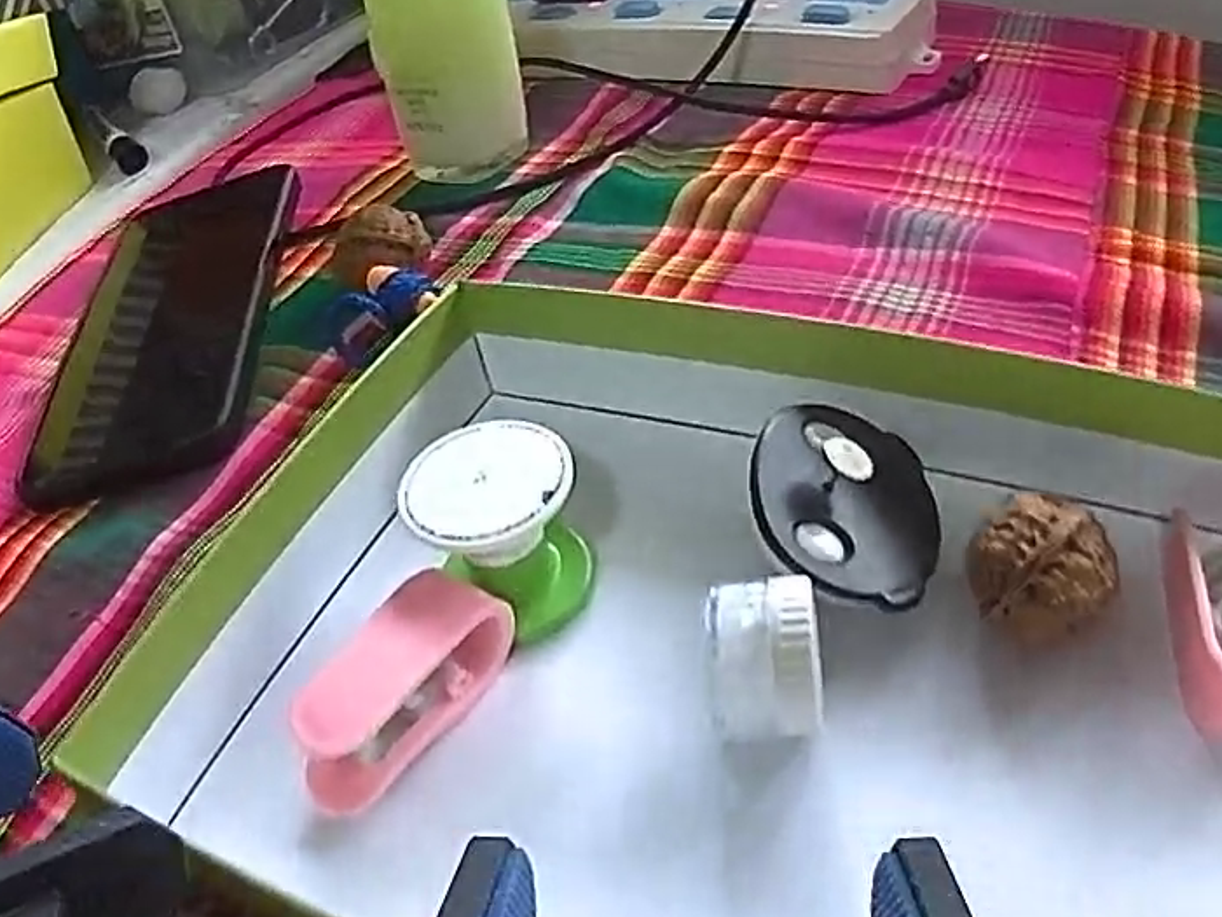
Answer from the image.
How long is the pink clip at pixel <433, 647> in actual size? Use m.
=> 0.048 meters or so.
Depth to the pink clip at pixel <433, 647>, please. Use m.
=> That's 0.186 meters.
